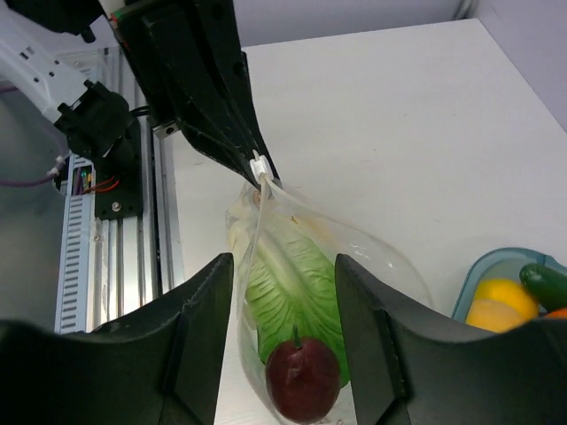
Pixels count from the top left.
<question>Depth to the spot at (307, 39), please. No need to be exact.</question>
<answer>74 centimetres</answer>
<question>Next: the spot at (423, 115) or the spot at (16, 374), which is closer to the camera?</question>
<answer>the spot at (16, 374)</answer>
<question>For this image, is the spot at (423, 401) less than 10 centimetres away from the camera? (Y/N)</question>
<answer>Y</answer>
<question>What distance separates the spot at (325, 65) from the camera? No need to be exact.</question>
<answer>70 centimetres</answer>
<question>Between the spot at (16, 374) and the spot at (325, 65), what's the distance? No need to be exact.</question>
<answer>75 centimetres</answer>
